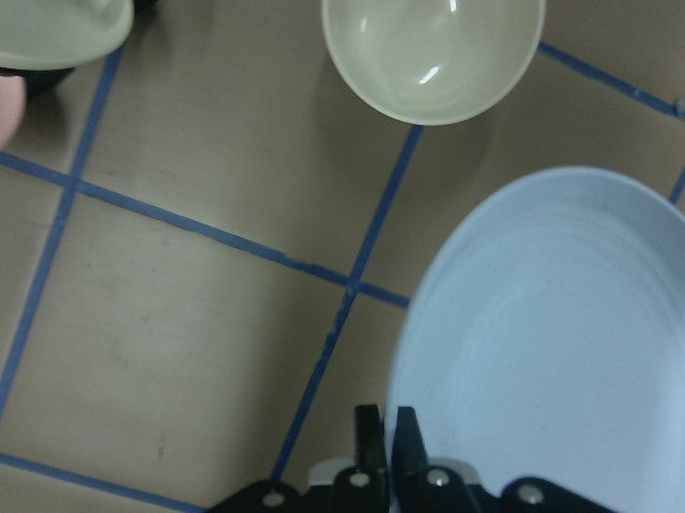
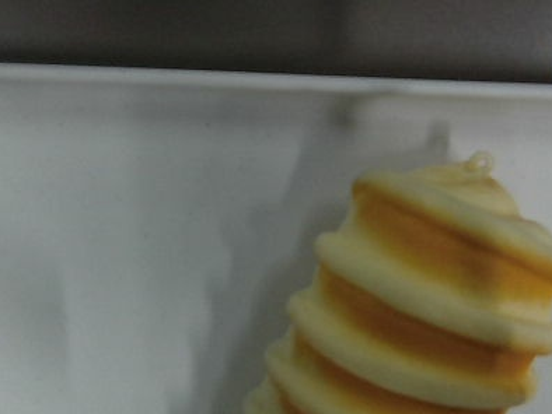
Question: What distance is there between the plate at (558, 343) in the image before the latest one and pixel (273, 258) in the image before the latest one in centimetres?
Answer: 25.3

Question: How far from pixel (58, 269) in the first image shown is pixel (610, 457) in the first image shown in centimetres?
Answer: 40.0

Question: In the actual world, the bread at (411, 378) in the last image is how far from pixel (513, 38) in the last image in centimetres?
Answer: 8.8

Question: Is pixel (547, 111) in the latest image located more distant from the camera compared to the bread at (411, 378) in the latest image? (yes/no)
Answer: Yes.

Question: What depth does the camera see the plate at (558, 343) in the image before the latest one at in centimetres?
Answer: 22.0

